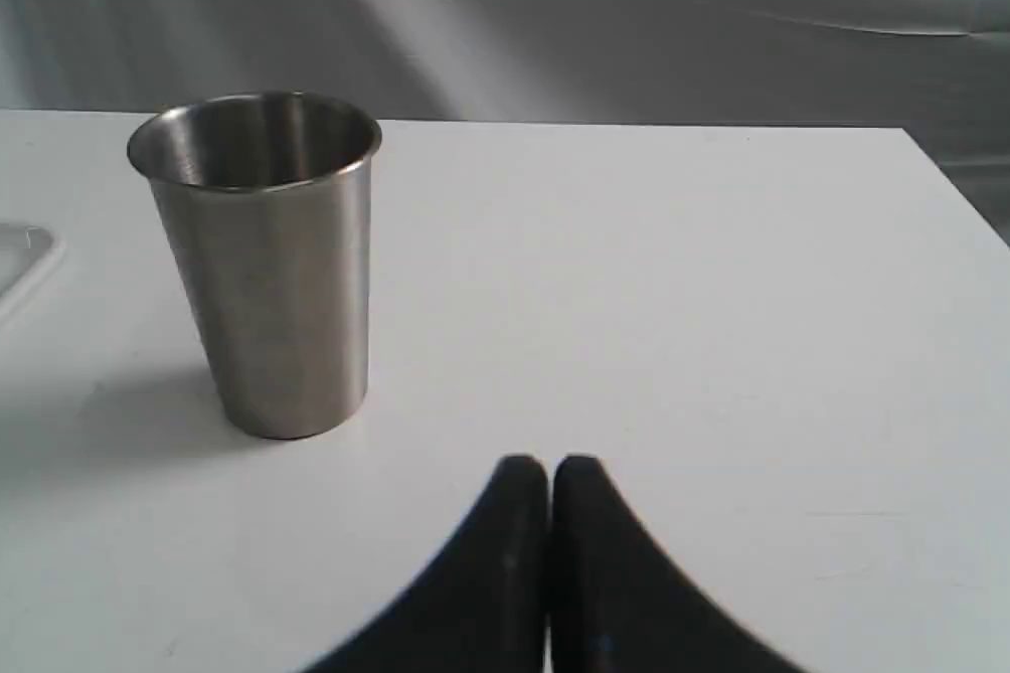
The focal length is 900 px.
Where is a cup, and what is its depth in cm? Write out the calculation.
Location: (251, 160)
Endpoints: (236, 95), (355, 409)
Size in the image = √((355 - 236)² + (409 - 95)²) = 336 px
Physical size ≈ 13.7 cm
Depth = focal length · physical size / size in the image = 900 · 13.7 / 336 = 36.7 cm
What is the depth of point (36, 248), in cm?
48.4
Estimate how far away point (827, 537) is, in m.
0.357
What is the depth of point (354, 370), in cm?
38.1
